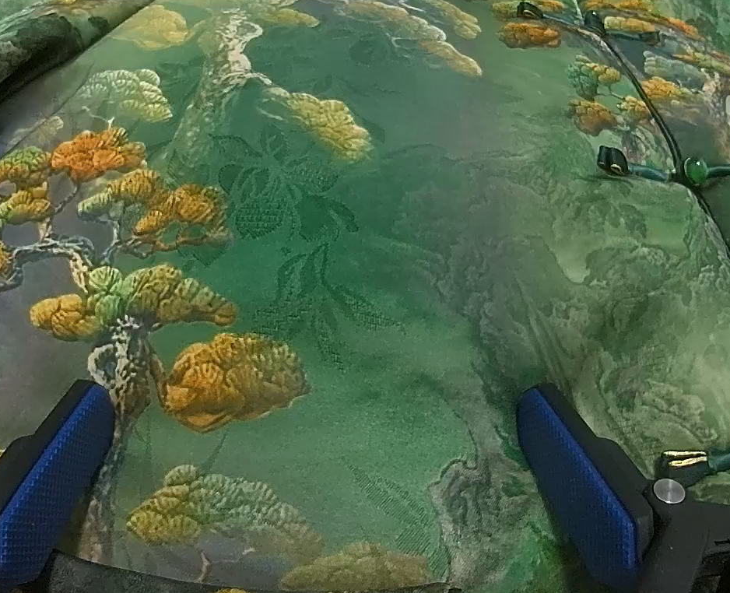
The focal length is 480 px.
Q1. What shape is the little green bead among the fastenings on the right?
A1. The green bead looks round, like a small ball.

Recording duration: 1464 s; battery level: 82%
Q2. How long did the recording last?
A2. 1464 s

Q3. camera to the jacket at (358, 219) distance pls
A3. Approximately 12.3 centimetres

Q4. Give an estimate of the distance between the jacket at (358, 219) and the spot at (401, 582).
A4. Approximately 8.7 centimetres

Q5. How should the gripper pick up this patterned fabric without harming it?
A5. Pinch a loose fold gently and lift slowly, so the smooth fabric and its fastenings don't snag or get pulled.

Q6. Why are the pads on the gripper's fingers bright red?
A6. They aren't red; they're blue.

